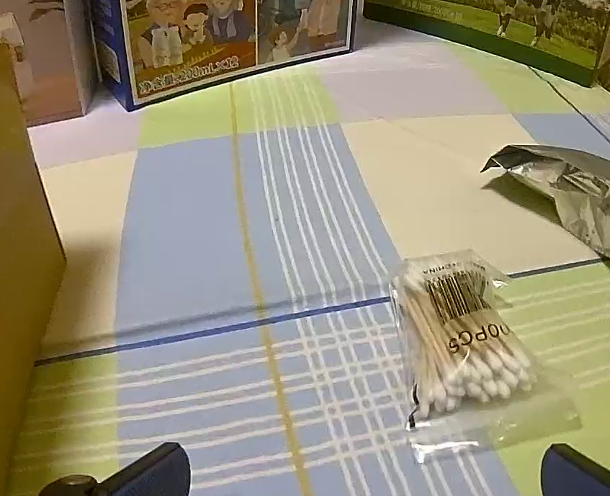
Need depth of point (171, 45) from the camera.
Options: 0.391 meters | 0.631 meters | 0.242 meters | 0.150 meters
0.391 meters
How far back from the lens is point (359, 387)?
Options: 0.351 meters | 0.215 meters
0.215 meters
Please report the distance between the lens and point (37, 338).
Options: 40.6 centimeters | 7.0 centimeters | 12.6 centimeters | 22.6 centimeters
22.6 centimeters
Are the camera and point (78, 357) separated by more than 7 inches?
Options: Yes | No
Yes
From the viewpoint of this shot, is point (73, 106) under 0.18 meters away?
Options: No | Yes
No
